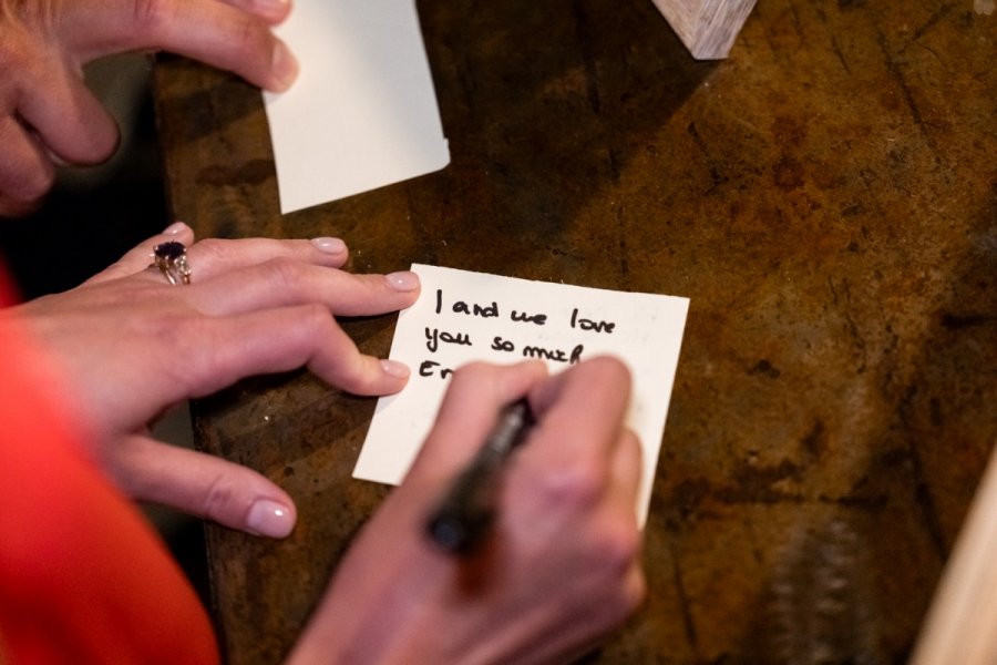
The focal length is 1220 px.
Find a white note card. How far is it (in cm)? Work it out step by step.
Position in the image: (516, 337)
Edge pixels: (380, 400), (682, 330)
Size in pixels = √((682 - 380)² + (400 - 330)²) = 310 px
Real size ≈ 11.2 cm
Depth = focal length · real size / size in pixels = 1220 · 11.2 / 310 = 44.1 cm
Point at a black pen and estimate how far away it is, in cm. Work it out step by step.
Position in the image: (479, 486)
Edge pixels: (443, 549), (525, 398)
Size in pixels = √((525 - 443)² + (549 - 398)²) = 172 px
Real size ≈ 4.8 cm
Depth = focal length · real size / size in pixels = 1220 · 4.8 / 172 = 34.0 cm
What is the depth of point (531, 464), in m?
0.352
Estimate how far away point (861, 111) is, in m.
0.466
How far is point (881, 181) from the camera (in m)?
0.451
